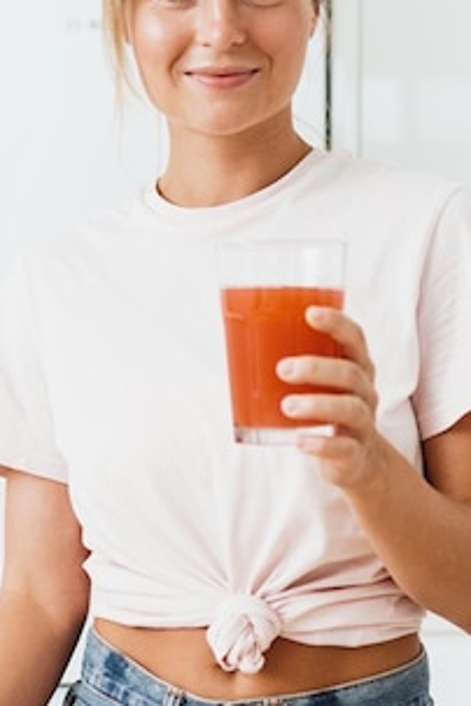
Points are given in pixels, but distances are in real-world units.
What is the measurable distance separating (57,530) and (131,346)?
188 millimetres

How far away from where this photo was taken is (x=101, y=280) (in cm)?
162

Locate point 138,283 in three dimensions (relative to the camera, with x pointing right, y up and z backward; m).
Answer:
(-0.09, 0.06, -1.61)

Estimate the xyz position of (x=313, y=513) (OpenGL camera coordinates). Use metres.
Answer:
(0.06, -0.13, -1.48)

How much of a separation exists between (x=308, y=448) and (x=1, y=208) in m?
1.45

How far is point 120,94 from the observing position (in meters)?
1.70

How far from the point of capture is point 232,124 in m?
1.55

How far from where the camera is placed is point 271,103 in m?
1.56

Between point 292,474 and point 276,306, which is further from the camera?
point 292,474

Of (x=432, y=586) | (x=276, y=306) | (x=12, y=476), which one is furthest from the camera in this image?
(x=12, y=476)

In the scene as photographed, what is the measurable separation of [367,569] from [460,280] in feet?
0.87

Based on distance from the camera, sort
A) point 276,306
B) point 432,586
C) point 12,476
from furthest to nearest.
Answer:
point 12,476 > point 432,586 > point 276,306

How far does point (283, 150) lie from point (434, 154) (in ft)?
3.55

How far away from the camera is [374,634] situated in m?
1.47

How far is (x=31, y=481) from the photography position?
1.64m

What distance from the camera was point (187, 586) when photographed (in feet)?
4.88

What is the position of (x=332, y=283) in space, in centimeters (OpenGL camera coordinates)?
(6, 4, -113)

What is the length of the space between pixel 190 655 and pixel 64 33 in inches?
49.6

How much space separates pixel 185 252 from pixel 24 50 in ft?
3.23

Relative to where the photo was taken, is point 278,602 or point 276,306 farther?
point 278,602

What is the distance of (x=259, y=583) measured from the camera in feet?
4.84

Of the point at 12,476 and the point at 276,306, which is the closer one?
the point at 276,306

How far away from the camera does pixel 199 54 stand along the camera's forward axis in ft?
4.98
